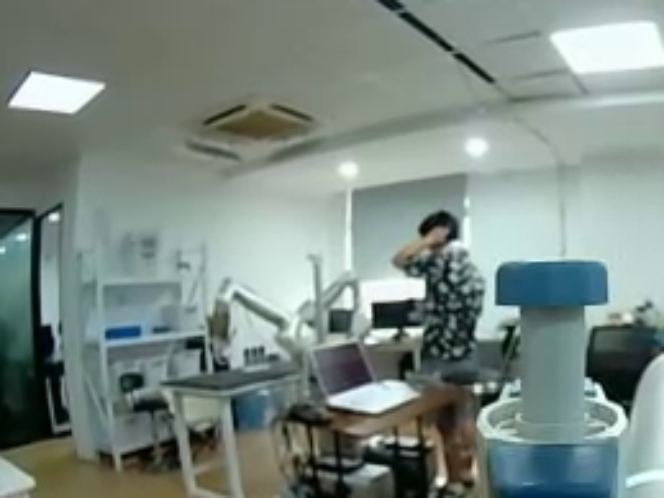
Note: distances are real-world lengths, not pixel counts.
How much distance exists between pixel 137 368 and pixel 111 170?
172.1 cm

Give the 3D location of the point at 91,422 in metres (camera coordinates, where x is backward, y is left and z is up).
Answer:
(-4.328, 2.245, -1.323)

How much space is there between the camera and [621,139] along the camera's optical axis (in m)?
4.255

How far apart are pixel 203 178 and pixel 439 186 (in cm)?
259.8

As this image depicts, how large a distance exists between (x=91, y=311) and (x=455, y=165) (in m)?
3.824

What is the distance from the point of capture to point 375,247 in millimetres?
6531

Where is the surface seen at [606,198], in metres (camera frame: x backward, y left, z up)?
(-4.780, -2.600, 0.544)

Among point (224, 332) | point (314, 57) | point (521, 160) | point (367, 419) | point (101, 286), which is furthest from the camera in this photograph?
point (521, 160)

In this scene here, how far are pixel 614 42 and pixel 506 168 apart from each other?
2950 mm

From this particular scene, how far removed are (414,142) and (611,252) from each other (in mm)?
2164

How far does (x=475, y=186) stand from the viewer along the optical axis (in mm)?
5753

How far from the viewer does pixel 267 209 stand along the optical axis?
6122 millimetres

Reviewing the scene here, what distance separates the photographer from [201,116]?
4.165 metres

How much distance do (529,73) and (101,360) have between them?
3.785 meters

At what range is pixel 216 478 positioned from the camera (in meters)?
3.574

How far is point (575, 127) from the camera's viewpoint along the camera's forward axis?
4.037 metres

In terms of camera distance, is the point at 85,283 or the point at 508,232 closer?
the point at 85,283

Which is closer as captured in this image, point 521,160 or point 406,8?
point 406,8

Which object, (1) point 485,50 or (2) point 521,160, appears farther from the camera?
(2) point 521,160

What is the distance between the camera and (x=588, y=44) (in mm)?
2705

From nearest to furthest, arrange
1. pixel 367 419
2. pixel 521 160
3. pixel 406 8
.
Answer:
1. pixel 367 419
2. pixel 406 8
3. pixel 521 160

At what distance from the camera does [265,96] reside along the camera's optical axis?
3840 millimetres

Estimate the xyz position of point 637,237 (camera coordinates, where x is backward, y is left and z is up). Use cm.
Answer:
(-456.1, -283.8, 17.1)
